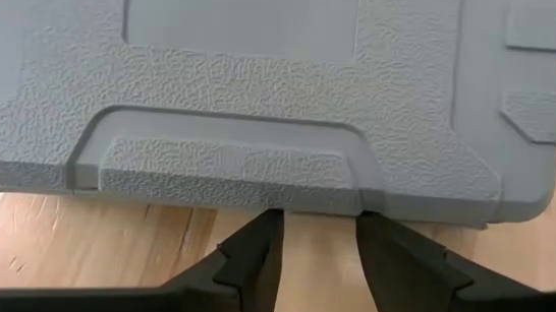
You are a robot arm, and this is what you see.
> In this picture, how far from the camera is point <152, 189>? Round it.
Estimated at 10 centimetres.
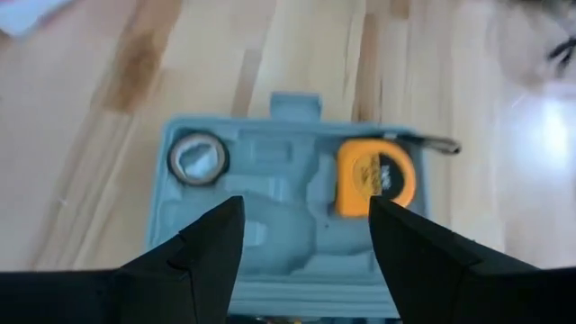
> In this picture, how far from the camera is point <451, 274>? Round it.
Estimated at 6 centimetres.
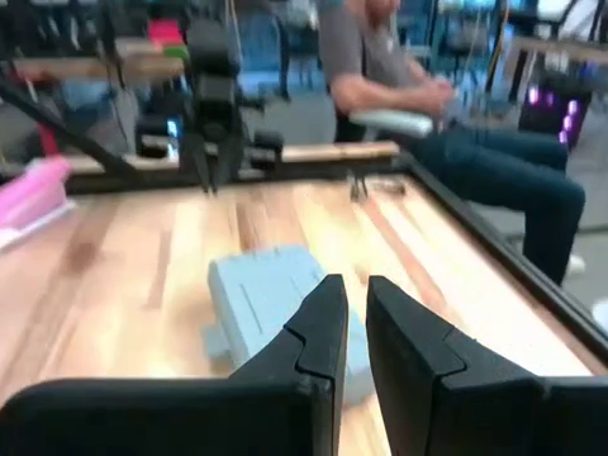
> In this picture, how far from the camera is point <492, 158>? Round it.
Estimated at 119 centimetres.
